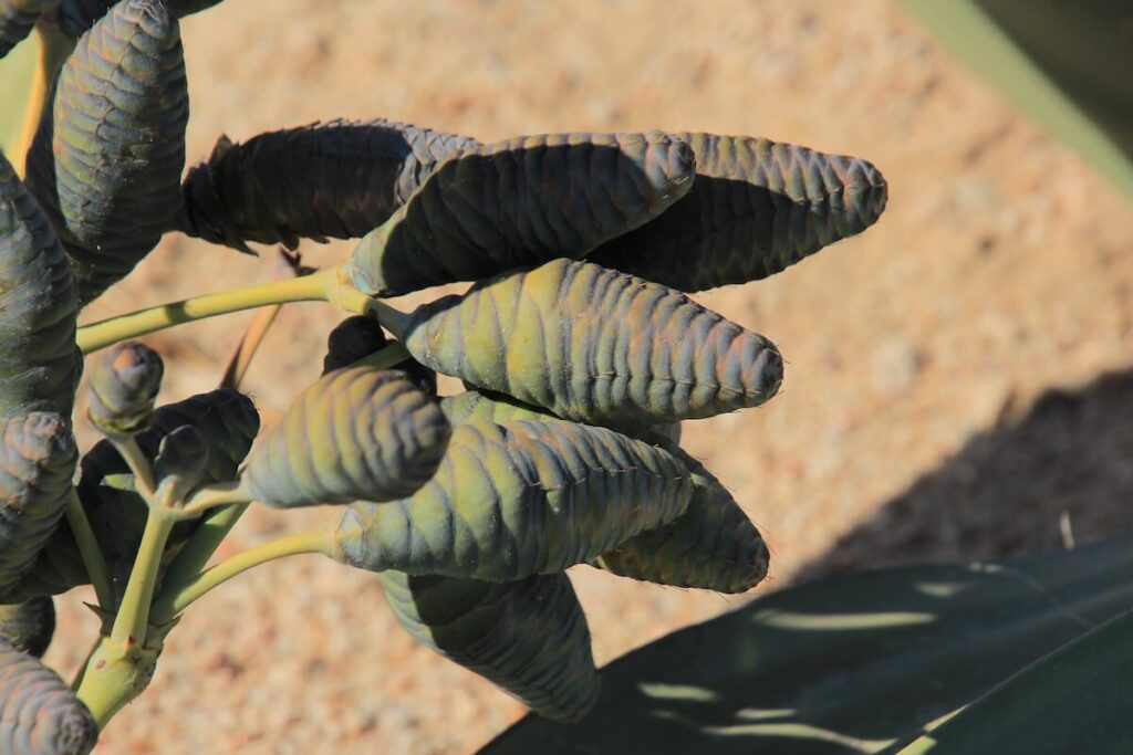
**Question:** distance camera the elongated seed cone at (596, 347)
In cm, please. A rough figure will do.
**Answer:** around 37 cm

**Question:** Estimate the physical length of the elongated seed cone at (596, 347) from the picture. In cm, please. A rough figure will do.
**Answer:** around 6 cm

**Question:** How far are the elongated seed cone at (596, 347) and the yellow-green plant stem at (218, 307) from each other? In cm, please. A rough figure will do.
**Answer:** around 7 cm

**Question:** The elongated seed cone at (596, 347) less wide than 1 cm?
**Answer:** no

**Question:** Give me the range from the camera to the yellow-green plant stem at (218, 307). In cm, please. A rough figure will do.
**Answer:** around 40 cm

